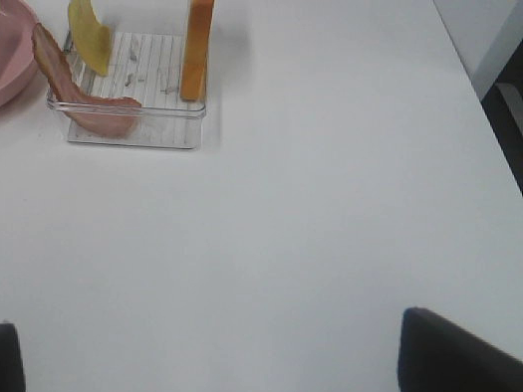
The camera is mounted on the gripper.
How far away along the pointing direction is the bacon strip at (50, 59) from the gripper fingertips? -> 33.1 centimeters
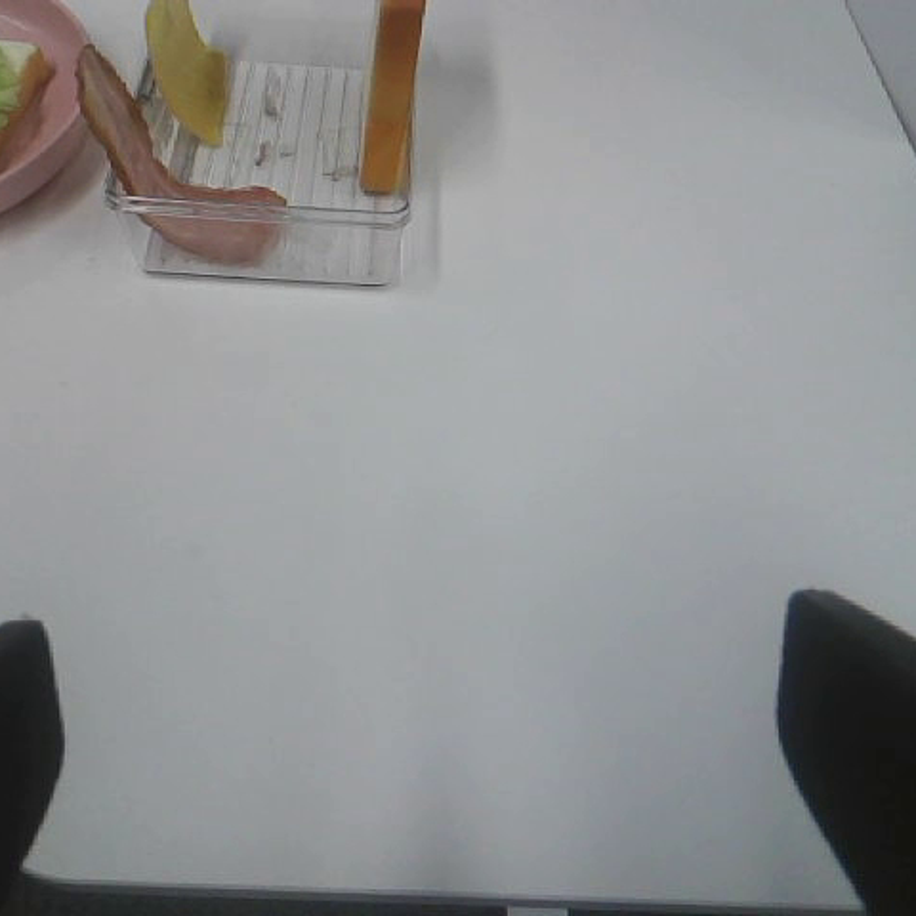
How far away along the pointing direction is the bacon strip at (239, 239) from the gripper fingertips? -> 33.7 centimeters
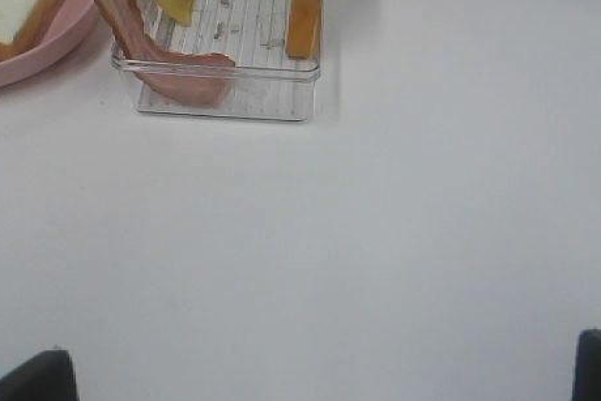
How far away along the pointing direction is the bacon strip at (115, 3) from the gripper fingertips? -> 33.2 centimeters
